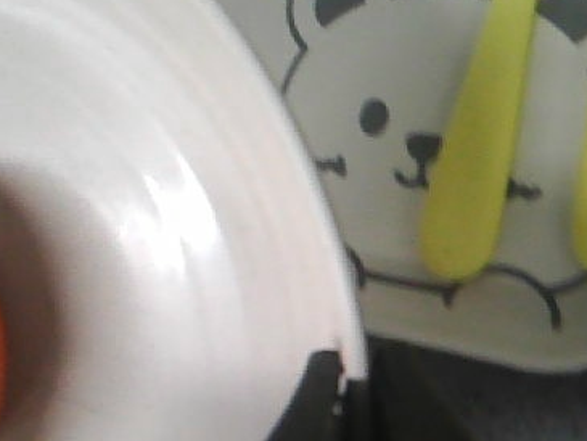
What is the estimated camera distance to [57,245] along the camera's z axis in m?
0.150

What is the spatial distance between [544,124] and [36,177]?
136mm

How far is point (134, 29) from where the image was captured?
13.0 centimetres

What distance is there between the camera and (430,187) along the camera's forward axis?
0.224 m

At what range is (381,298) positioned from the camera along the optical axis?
227 millimetres

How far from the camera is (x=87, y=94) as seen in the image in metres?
0.140

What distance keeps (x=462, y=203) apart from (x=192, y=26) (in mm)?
119

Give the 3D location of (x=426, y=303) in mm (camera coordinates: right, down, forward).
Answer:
(37, 23, 221)

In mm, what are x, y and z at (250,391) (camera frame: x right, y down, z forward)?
(-7, 29, 139)

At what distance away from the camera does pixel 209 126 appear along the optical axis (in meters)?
0.131

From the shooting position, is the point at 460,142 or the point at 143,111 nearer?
the point at 143,111

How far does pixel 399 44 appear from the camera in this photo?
0.237m

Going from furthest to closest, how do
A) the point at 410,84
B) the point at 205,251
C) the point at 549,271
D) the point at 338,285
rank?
1. the point at 410,84
2. the point at 549,271
3. the point at 205,251
4. the point at 338,285

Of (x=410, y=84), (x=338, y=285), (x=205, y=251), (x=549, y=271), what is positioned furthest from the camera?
(x=410, y=84)

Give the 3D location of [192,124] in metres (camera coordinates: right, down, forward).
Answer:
(-0.017, -0.016, 0.133)

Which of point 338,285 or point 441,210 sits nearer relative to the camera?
point 338,285

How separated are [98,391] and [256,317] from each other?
0.121ft

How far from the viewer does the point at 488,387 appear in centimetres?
21.9

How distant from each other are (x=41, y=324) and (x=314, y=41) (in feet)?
0.437

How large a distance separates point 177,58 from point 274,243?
0.033m

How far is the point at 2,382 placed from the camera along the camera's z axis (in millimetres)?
154

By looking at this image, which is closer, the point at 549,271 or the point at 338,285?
the point at 338,285

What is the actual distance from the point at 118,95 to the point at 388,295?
0.114 metres
